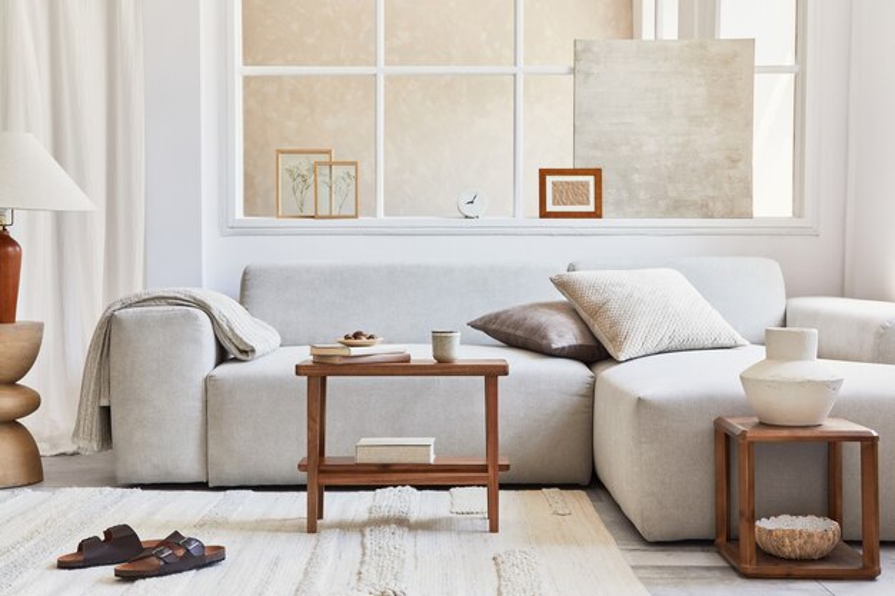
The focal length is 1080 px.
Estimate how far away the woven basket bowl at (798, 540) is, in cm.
248.8
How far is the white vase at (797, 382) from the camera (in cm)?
250.4
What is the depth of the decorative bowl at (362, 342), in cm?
288.9
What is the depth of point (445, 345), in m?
2.836
